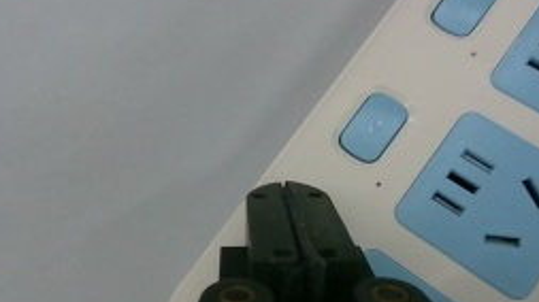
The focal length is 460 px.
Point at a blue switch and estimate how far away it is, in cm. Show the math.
Location: (371, 128)
Opposite edges: (352, 156), (393, 99)
Span in pixels = √((393 - 352)² + (156 - 99)²) = 70 px
True span ≈ 1.8 cm
Depth = focal length · true span / span in pixels = 460 · 1.8 / 70 = 11.8 cm
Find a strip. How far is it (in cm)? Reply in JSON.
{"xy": [478, 115], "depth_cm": 11.4}
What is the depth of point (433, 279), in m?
0.11
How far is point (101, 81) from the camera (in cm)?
17.0
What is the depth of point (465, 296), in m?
0.10
